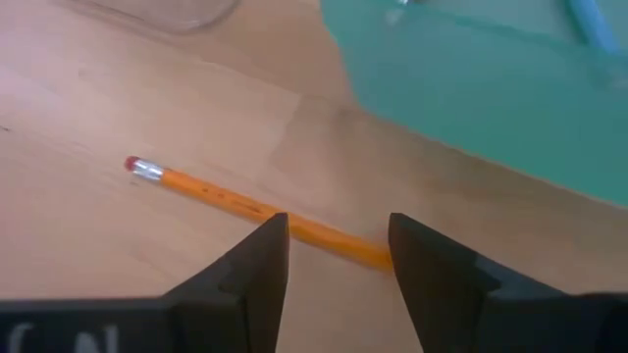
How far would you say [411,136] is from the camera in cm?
13.5

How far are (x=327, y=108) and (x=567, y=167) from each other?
0.097 meters

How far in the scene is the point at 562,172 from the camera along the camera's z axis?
0.385 feet

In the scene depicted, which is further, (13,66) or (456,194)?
(13,66)

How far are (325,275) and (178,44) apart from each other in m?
0.142

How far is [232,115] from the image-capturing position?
0.152 metres

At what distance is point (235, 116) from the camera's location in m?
0.151

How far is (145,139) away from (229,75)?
51 mm

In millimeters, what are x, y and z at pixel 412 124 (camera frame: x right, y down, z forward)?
(41, -22, 134)

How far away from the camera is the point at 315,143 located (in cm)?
14.1

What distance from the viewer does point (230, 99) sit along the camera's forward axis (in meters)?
0.155

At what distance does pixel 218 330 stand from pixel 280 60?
0.446 feet

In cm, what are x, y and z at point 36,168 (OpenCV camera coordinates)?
(-13.9, -0.4, 15.7)

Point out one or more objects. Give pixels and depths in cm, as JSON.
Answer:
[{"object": "orange pencil", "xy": [217, 199], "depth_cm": 13.7}]

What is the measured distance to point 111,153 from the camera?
154 mm

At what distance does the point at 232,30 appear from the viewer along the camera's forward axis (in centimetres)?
16.8

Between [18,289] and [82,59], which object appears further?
[82,59]
